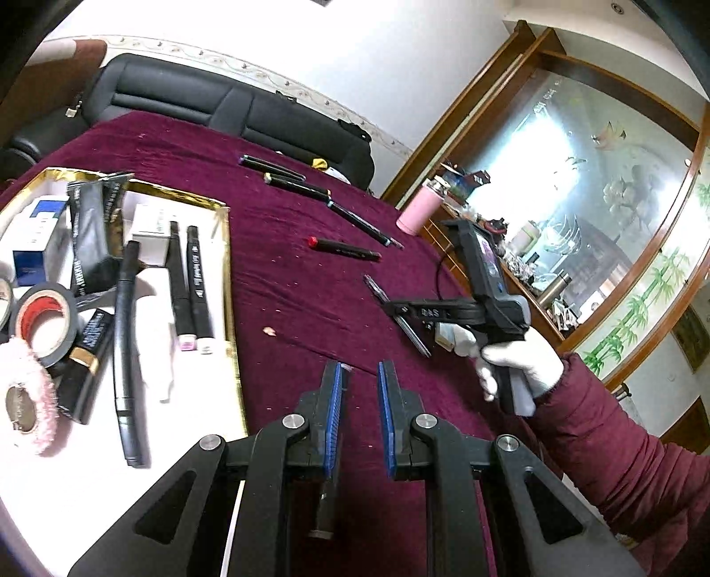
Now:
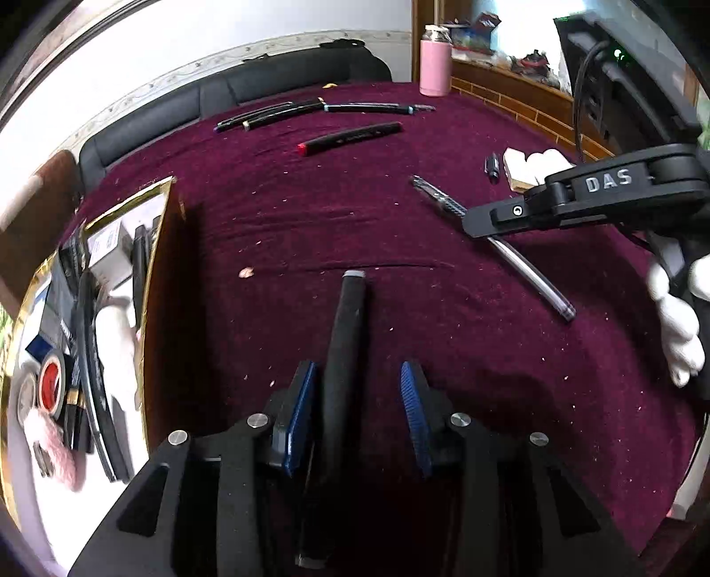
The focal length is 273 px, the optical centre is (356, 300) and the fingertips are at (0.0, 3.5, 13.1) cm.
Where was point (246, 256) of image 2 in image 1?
[268, 317]
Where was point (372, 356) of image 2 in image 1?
[349, 425]
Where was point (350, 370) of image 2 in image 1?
[338, 428]
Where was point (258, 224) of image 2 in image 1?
[275, 293]
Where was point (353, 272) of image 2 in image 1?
[339, 362]
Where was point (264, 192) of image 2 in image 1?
[280, 265]
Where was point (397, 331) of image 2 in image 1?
[359, 409]
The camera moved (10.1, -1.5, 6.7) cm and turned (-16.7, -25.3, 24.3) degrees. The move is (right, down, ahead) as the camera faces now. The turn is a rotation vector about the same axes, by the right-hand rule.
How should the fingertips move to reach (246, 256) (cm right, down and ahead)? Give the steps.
Match in image 1: (268, 317)
Lens distortion: small
Without the rotation = (268, 317) rotated by (16.7, 25.3, -24.3) degrees = (386, 247)
Parallax in x = 386 - 246 = 140 px
Pixels from centre = 386 - 356 = 30 px
Depth = (focal length × move right - pixels from centre × move ahead) / parallax = (273 × 10.1 - 30 × 6.7) / 140 = (2757.3 - 201) / 140 = 2556.3 / 140 = 18.3 cm
Right of the camera ≈ -7.8 cm
Down from the camera ≈ -3.2 cm
From the fingertips = (right, down, depth) - fingertips = (-7.8, -3.2, 18.3) - (0.0, 3.5, 13.1) = (-7.8, -6.7, 5.2) cm
Would the fingertips close on that exact spot? no
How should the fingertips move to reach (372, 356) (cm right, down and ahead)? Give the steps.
Match in image 1: (349, 425)
Lens distortion: small
Without the rotation = (349, 425) rotated by (16.7, 25.3, -24.3) degrees = (509, 314)
Parallax in x = 509 - 372 = 137 px
Pixels from centre = 509 - 356 = 153 px
Depth = (focal length × move right - pixels from centre × move ahead) / parallax = (273 × 10.1 - 153 × 6.7) / 137 = (2757.3 - 1025.1) / 137 = 1732.2 / 137 = 12.6 cm
Right of the camera = (x - centre x) × depth / focal length = (372 - 356) × 12.6 / 273 = 0.7 cm
Down from the camera = (y - centre y) × depth / focal length = (356 - 300) × 12.6 / 273 = 2.6 cm
From the fingertips = (right, down, depth) - fingertips = (0.7, 2.6, 12.6) - (0.0, 3.5, 13.1) = (0.7, -0.9, -0.5) cm
Would the fingertips close on that exact spot? yes
